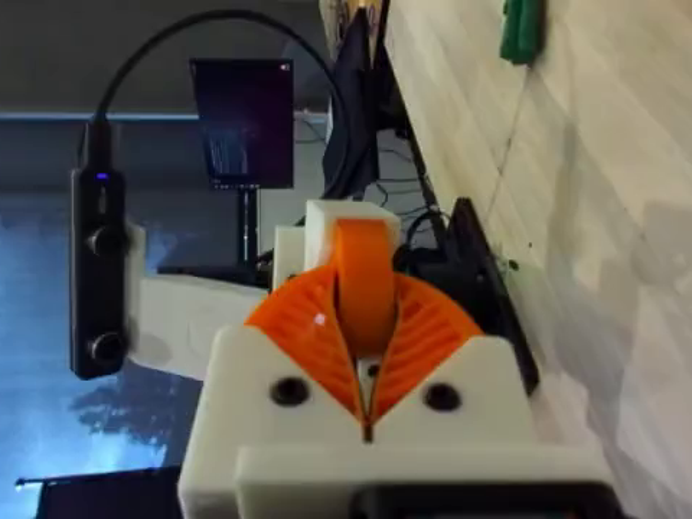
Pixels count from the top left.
How far off is the spot at (180, 291) from whoever took this picture? No need to be exact. 301 mm.
What's the distance from my viewpoint to the spot at (353, 303)? No need to be exact. Somewhere near 176 mm.
what depth is the spot at (599, 75) at
No need to be exact. Its depth is about 308 mm.
Estimate how far from the lens the spot at (6, 343) is. No need to be exact. 2719 mm from the camera.
Is the spot at (15, 81) nearer to the camera than the spot at (492, 276), or the other way round? The closer one is the spot at (492, 276).
